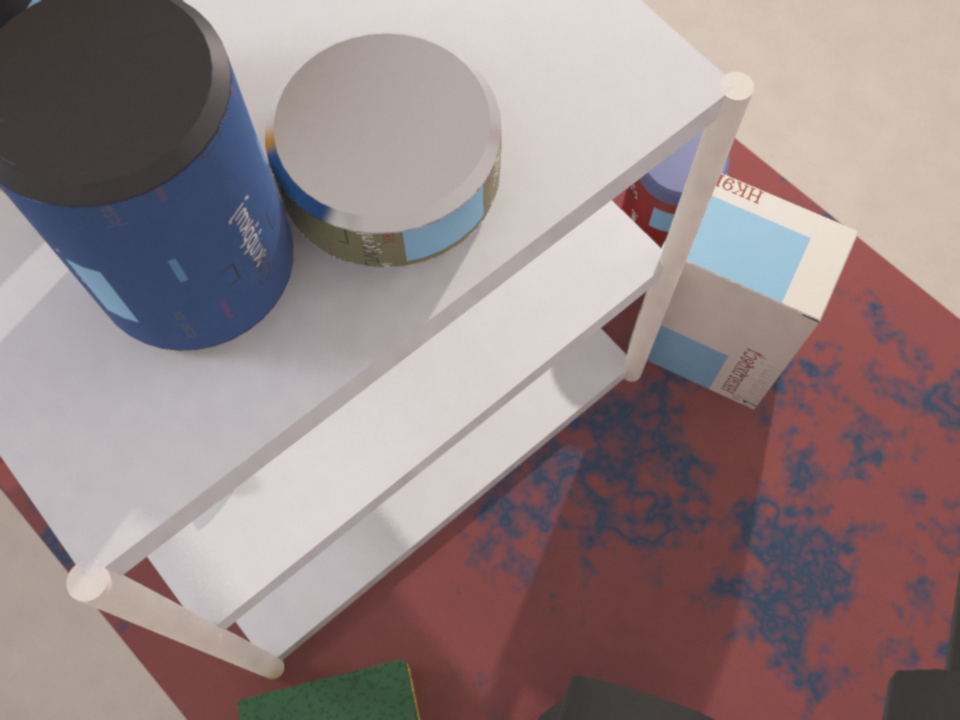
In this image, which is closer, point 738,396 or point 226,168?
point 226,168

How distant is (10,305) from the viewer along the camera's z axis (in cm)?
37.8

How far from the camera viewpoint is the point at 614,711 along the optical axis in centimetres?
49.4

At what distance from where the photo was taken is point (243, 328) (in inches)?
14.40

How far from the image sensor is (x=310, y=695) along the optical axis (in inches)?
23.82

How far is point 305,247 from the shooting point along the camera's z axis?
38.6 centimetres

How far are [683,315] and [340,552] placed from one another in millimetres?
260

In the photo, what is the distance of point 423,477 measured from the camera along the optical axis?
2.189 ft

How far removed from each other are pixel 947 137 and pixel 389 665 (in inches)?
51.70

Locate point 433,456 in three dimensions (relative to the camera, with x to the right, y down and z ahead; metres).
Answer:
(-0.024, 0.049, 0.522)

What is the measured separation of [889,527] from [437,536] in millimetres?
295

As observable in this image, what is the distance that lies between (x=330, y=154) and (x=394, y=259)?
43 mm

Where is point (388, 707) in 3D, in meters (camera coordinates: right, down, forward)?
(-0.054, 0.203, 0.602)

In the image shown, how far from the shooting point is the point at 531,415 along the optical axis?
0.682m

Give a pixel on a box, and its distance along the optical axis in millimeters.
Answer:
(749,291), 570 millimeters

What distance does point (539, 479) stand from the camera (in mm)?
684

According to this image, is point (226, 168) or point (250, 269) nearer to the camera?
point (226, 168)
